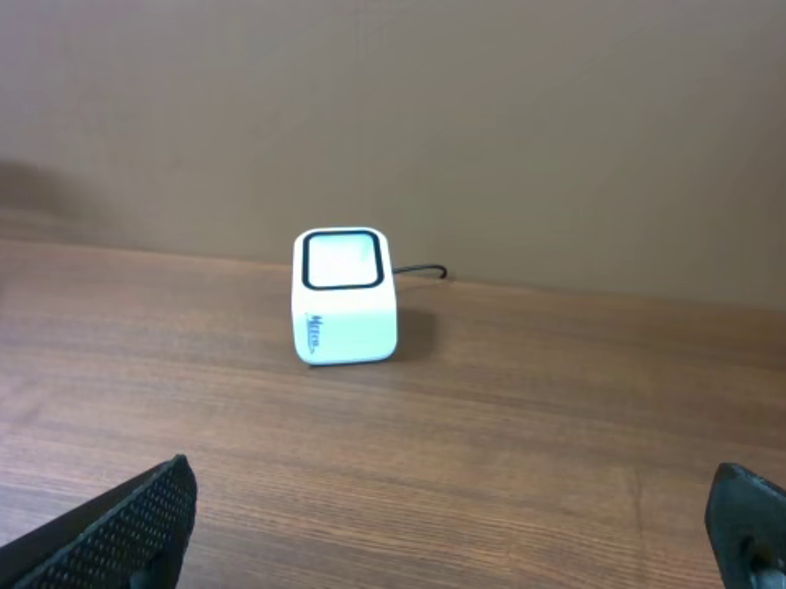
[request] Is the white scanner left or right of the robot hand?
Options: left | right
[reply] left
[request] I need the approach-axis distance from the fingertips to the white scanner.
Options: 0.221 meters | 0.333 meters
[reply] 0.333 meters
